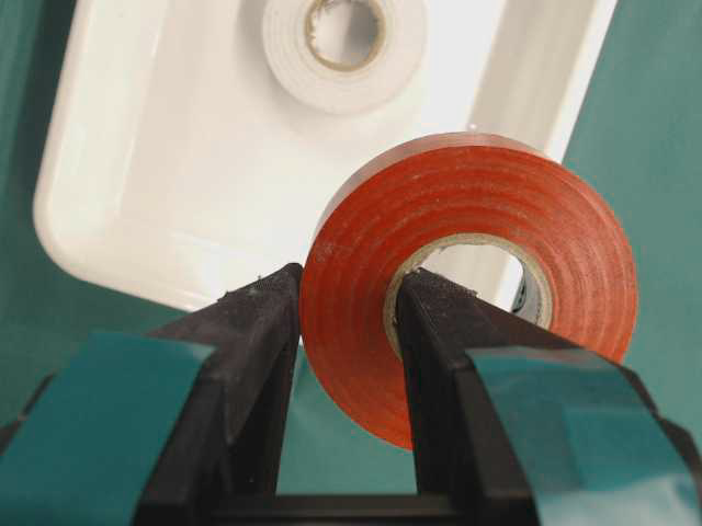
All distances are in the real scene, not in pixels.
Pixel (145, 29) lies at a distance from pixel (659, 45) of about 24.8cm.
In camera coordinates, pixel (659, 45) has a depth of 33.4cm.
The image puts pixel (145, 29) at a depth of 33.6cm.
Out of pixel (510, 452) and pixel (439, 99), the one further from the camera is pixel (439, 99).
